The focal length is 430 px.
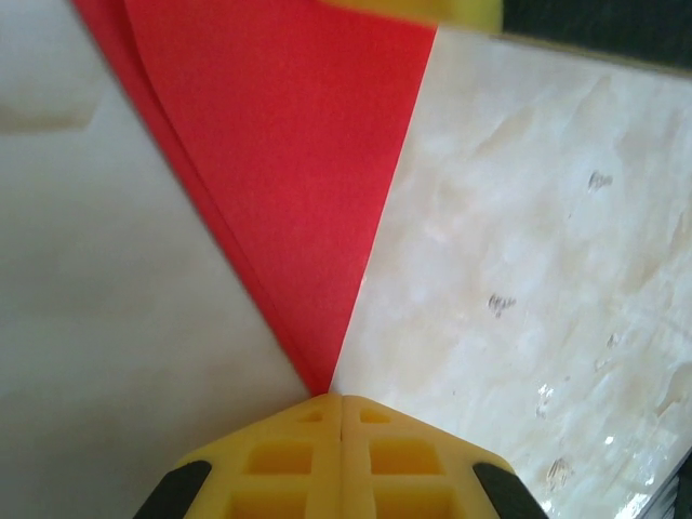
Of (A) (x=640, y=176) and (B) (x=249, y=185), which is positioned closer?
(B) (x=249, y=185)

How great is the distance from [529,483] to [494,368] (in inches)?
2.59

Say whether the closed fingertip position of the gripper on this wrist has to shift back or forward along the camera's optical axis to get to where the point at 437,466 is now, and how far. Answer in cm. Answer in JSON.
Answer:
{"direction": "back", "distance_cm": 2.7}

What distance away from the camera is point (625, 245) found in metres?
0.153

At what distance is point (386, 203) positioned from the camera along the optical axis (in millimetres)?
89

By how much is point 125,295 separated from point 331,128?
0.148ft

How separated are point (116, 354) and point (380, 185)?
0.186 ft

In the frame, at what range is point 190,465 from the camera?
0.062m

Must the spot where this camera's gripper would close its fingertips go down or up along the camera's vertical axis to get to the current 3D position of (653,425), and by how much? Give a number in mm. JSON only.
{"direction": "down", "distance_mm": 51}

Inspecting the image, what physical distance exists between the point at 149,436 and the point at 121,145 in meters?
0.049

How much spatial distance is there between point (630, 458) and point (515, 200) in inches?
7.33

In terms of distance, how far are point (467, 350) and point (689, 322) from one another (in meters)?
0.171

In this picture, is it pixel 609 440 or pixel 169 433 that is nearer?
pixel 169 433

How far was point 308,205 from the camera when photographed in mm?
79

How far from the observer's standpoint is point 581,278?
0.141 m

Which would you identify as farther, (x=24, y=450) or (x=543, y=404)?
(x=543, y=404)

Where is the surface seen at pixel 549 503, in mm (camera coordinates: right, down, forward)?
(87, 99, 173)

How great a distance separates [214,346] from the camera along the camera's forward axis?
0.250ft

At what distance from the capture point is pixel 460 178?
9.9 cm

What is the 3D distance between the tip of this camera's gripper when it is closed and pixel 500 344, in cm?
5.6

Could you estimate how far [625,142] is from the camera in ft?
0.443

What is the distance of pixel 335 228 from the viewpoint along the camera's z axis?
8.3 cm

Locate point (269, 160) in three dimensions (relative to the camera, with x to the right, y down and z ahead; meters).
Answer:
(-0.012, -0.017, 0.072)

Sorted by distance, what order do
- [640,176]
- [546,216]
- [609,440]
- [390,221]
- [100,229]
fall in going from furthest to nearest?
[609,440] → [640,176] → [546,216] → [390,221] → [100,229]

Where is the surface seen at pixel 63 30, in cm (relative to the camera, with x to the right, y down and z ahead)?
(-3.5, -3.0, 5.4)

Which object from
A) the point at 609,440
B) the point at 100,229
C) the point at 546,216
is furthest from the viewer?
the point at 609,440

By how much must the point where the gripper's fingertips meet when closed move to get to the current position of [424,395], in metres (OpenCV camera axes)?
(0.021, 0.000, 0.017)
